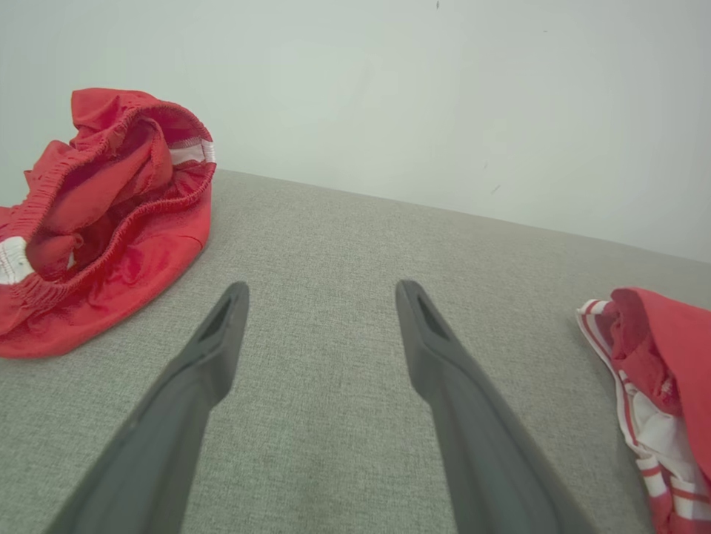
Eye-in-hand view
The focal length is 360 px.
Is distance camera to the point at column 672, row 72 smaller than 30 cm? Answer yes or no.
no

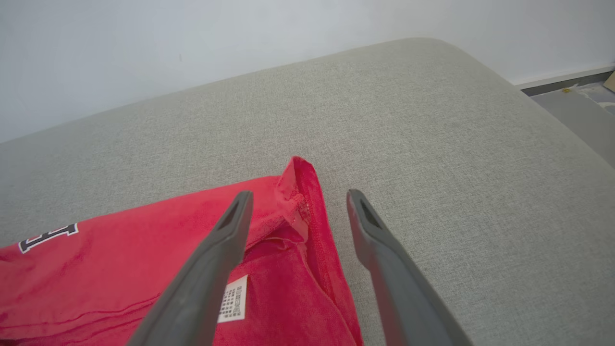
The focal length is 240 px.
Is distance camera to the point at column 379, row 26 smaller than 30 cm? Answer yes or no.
no

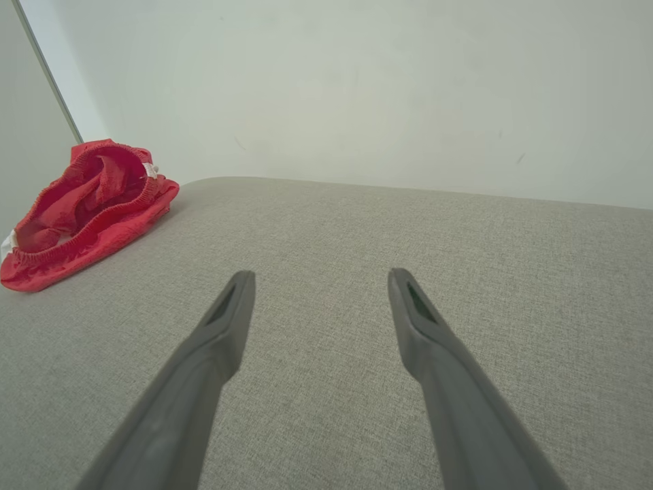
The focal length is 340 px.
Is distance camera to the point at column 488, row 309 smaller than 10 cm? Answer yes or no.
no

